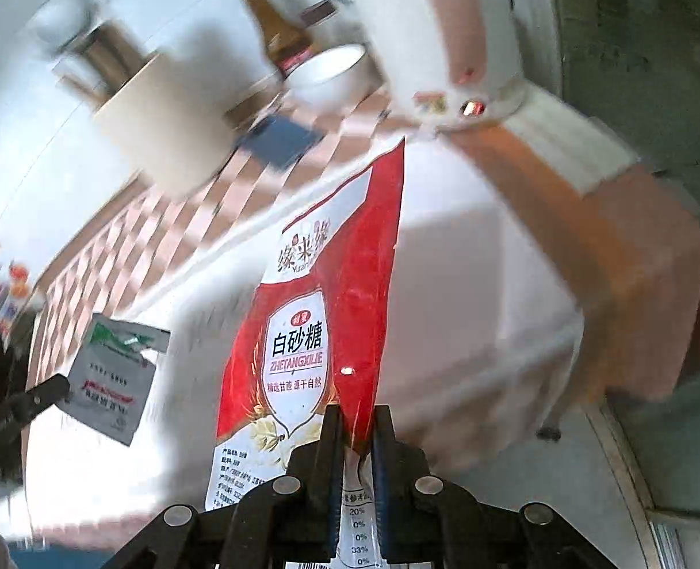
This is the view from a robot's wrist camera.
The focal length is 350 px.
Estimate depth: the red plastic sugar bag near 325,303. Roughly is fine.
5 in
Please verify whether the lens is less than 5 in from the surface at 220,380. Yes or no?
no
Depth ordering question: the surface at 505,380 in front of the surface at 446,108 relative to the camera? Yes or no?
yes
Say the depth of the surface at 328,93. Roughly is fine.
14 in
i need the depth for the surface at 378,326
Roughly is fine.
5 in
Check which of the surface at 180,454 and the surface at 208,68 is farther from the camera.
the surface at 208,68
